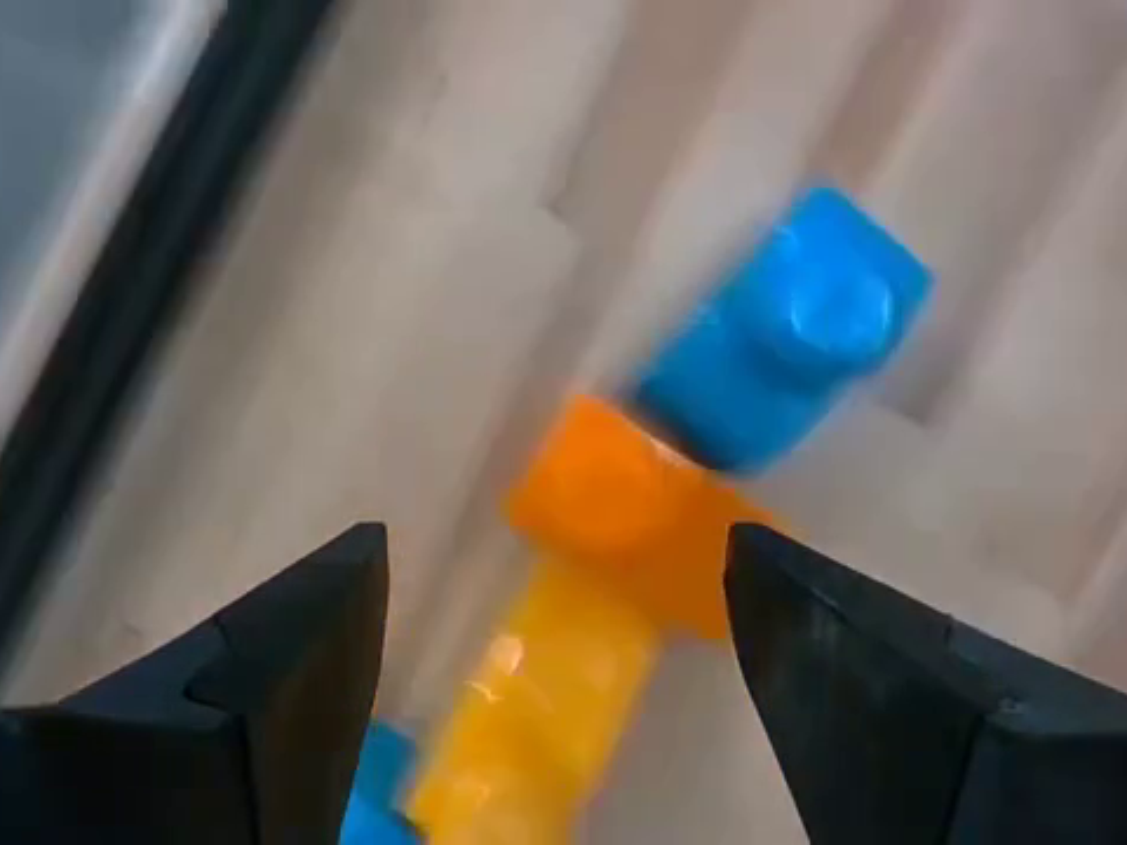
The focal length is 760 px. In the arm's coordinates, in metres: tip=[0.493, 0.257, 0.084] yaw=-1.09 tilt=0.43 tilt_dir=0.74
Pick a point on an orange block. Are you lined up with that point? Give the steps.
Orange block: at (618, 505)
Going straight down, the gripper lands at: (572, 537)
Offset right in the image ≈ 0.009 m
Offset up in the image ≈ 0.007 m
Image right, in the arm's axes = (cos(yaw), sin(yaw)) = (cos(-1.09), sin(-1.09)) = (0.462, -0.887)
Image up, in the arm's axes = (-sin(yaw), cos(yaw)) = (0.887, 0.462)
Move = offset right · image right + offset up · image up = 0.009 · (0.462, -0.887) + 0.007 · (0.887, 0.462) = (0.010, -0.005) m
New position = tip + move = (0.493, 0.257) + (0.010, -0.005) = (0.503, 0.252) m
Distance to move = √(0.010² + (-0.005)²) = 0.011 m
Lined up (within 0.02 m)? 0.011 < 0.02, so yes
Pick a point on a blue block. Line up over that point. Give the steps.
Blue block: at (797, 329)
Going straight down, the gripper lands at: (572, 537)
Offset right in the image ≈ 0.042 m
Offset up in the image ≈ 0.040 m
Image right, in the arm's axes = (cos(yaw), sin(yaw)) = (cos(-1.09), sin(-1.09)) = (0.462, -0.887)
Image up, in the arm's axes = (-sin(yaw), cos(yaw)) = (0.887, 0.462)
Move = offset right · image right + offset up · image up = 0.042 · (0.462, -0.887) + 0.040 · (0.887, 0.462) = (0.055, -0.019) m
New position = tip + move = (0.493, 0.257) + (0.055, -0.019) = (0.548, 0.238) m
Distance to move = √(0.055² + (-0.019)²) = 0.058 m
Lined up to begin with (within 0.02 m)? 0.058 ≥ 0.02, so no
